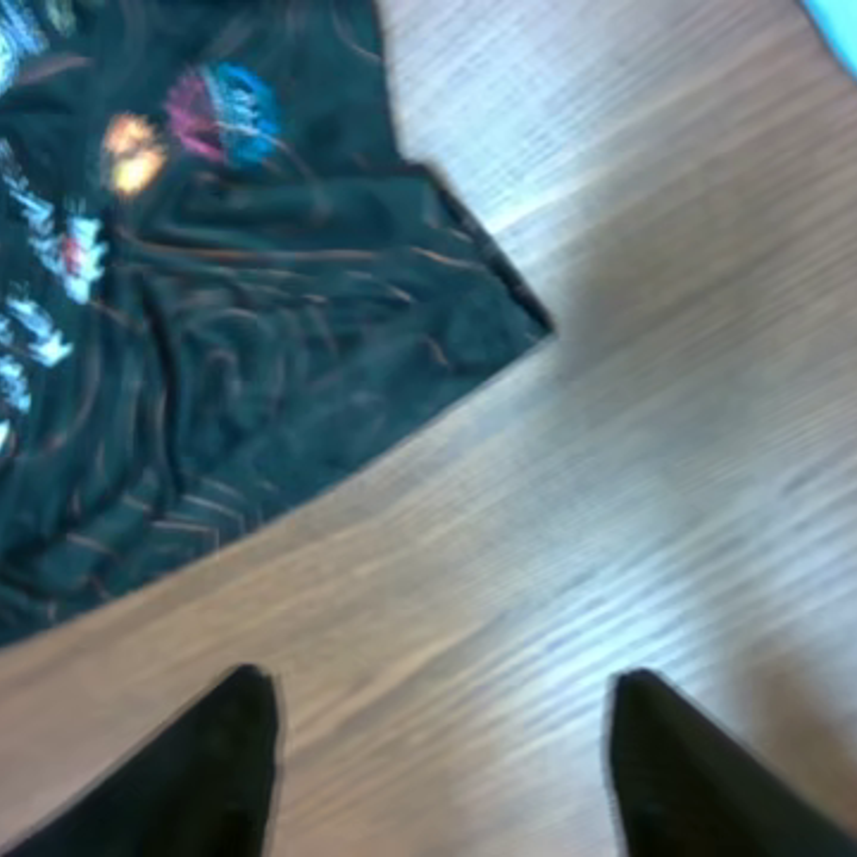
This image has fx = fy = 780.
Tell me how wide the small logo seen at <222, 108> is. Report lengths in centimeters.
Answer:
4.6 centimeters
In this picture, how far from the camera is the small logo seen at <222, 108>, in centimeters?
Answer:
31.9 centimeters
